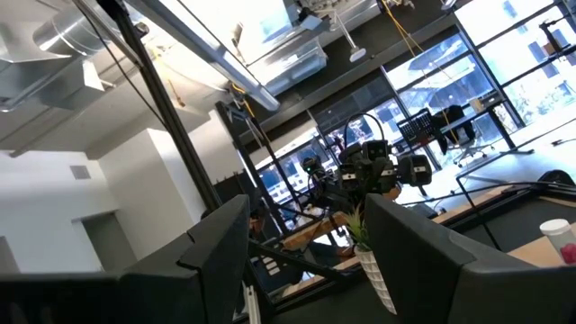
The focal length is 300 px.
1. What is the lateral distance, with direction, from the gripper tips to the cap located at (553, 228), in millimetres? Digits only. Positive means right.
330
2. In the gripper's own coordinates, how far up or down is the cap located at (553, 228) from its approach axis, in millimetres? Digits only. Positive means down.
153
